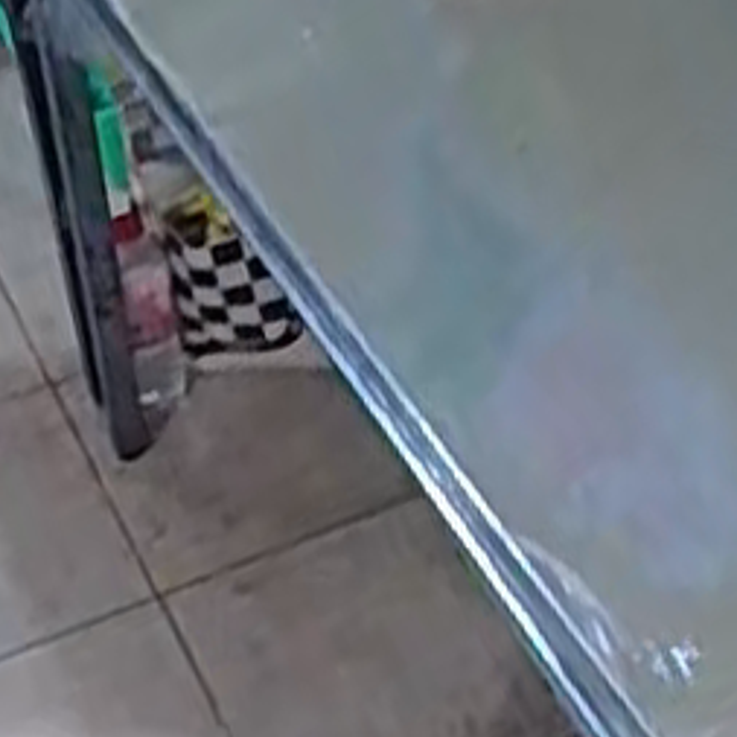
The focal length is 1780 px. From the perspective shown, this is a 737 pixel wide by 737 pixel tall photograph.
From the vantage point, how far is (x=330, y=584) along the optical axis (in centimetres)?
152.5

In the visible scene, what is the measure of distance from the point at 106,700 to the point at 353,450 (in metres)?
0.311

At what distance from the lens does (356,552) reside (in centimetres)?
154.0

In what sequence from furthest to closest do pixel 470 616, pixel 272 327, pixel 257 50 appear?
pixel 272 327 → pixel 470 616 → pixel 257 50

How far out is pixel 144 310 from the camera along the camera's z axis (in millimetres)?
1586

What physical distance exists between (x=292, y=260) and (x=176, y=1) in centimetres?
16.6

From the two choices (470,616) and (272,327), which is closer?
(470,616)

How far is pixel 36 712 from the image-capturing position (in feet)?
4.873

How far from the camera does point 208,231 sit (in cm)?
157.1

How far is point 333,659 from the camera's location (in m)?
1.476

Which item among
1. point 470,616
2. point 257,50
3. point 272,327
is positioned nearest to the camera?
point 257,50

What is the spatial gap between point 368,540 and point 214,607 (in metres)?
0.145

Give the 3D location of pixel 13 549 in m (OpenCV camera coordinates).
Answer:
(-0.318, 0.162, 1.591)

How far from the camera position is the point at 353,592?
1.514 meters

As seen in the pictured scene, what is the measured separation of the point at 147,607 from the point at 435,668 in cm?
27.0

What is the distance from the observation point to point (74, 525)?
1603mm

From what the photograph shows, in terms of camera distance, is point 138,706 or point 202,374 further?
point 202,374

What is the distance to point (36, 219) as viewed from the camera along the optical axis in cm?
174.0

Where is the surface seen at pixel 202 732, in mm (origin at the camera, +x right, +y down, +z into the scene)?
(-136, 299, 1458)

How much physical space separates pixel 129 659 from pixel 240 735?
13.2 cm

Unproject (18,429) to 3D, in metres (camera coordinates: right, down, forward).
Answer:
(-0.330, 0.058, 1.680)

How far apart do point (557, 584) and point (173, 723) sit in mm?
903
